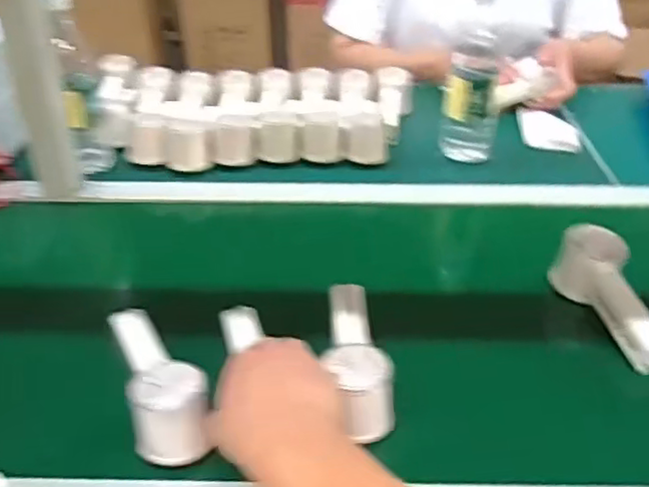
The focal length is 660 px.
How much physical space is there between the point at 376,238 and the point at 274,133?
9.22 inches

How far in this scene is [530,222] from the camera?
0.950 metres

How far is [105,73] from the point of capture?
106.4 cm

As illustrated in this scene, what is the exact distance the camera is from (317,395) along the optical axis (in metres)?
0.396

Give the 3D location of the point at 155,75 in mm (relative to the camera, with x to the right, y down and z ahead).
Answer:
(-261, -259, 1013)

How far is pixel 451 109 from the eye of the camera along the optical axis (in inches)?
34.49

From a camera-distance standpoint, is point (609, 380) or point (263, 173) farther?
point (263, 173)

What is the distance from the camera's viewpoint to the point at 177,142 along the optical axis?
87.9 centimetres

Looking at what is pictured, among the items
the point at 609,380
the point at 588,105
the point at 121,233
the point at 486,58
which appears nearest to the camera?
the point at 609,380

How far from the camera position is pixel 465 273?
100.7 cm

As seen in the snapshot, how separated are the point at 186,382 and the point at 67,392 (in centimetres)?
45.5

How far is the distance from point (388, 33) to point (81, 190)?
2.197 feet

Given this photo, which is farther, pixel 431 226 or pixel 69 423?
pixel 431 226

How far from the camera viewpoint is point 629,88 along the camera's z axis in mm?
1069

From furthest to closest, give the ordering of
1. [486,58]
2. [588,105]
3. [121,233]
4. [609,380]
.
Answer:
[588,105], [121,233], [486,58], [609,380]

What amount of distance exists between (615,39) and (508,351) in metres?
0.742

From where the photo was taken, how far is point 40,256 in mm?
900

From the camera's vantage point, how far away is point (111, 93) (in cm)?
102.3

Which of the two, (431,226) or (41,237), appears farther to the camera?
(431,226)

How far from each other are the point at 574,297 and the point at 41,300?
27.17 inches

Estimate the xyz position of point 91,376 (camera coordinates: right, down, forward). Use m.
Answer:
(-0.321, 0.183, 0.906)

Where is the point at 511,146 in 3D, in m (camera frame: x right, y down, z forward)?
(0.271, -0.140, 0.950)

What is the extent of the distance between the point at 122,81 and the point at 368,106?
40.0cm
